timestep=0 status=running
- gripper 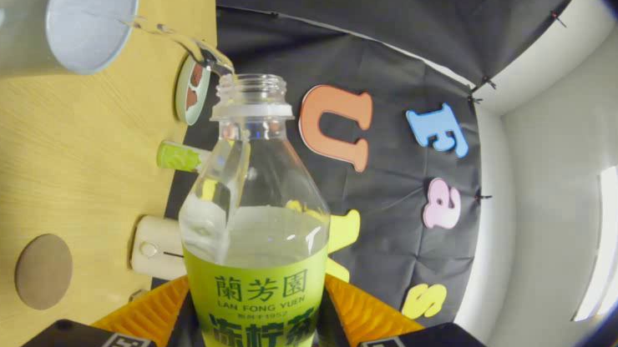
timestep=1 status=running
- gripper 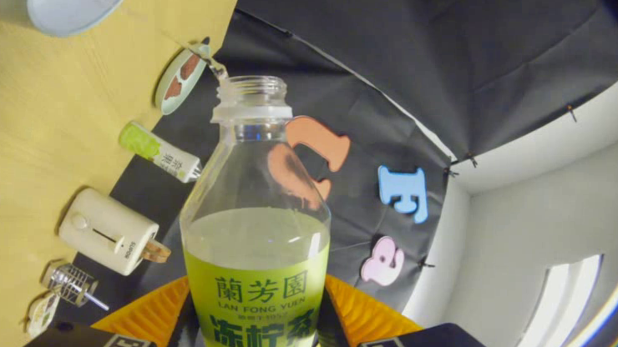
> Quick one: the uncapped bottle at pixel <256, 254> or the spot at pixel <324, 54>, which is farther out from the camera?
The spot at pixel <324, 54>
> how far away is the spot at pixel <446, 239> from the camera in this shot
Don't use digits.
One hundred forty-seven centimetres
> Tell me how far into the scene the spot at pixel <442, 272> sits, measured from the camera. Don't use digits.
One hundred forty-four centimetres
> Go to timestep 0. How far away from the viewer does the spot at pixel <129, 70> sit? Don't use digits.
Twenty-nine centimetres
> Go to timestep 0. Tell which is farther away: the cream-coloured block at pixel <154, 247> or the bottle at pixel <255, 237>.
The cream-coloured block
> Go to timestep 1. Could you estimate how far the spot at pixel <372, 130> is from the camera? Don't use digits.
One hundred seven centimetres
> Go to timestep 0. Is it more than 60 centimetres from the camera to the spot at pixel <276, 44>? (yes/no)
Yes
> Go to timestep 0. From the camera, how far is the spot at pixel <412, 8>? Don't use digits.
Seventy-eight centimetres
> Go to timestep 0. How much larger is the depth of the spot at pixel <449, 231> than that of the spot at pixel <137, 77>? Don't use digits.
Sixty-four centimetres
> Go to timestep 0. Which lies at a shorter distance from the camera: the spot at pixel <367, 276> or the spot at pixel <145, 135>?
The spot at pixel <145, 135>
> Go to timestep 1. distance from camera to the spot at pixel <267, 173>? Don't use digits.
Ten centimetres
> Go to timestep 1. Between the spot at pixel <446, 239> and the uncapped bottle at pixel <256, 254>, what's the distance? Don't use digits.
One hundred seventy centimetres
